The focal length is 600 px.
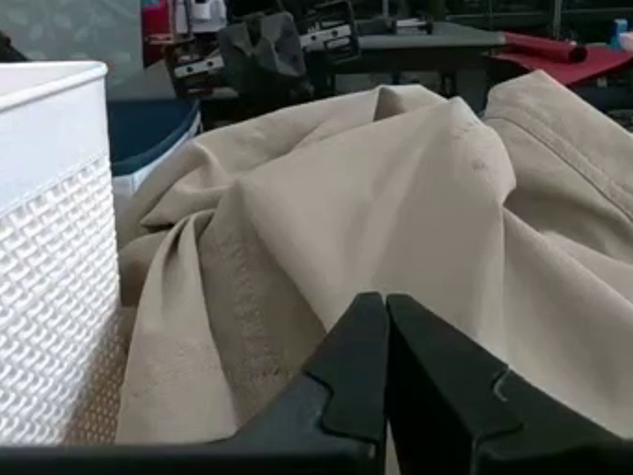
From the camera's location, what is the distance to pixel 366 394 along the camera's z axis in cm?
6.9

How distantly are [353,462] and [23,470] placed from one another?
1.9 cm

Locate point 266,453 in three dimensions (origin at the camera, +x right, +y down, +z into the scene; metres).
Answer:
(-0.003, 0.013, 0.036)

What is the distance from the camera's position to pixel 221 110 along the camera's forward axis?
2.006ft

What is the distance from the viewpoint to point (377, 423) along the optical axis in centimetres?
6.3

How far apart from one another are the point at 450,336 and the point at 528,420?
2.4 centimetres

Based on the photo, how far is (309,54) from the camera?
56.4 cm

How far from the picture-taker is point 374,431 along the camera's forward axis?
6.1 centimetres

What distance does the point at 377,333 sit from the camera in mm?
87

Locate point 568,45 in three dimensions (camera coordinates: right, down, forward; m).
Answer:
(1.068, -0.813, 2.493)

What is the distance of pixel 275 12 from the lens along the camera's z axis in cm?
54.8

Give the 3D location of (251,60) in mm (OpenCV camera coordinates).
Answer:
(-55, -151, 512)

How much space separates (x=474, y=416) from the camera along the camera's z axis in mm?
64

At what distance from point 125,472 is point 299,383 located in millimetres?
38

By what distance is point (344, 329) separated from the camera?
0.09m
